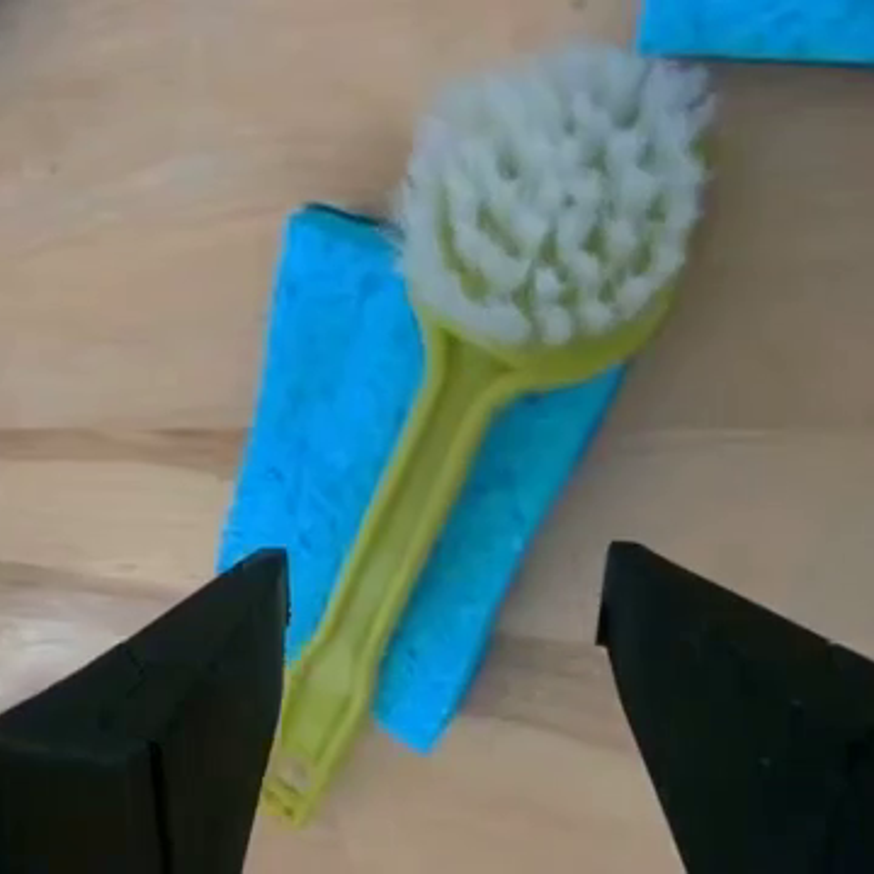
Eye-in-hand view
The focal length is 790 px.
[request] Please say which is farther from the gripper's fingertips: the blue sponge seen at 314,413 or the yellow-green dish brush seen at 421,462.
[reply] The blue sponge
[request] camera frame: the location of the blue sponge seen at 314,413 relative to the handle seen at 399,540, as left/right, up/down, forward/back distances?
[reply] 16 mm left, 23 mm up, 8 mm forward
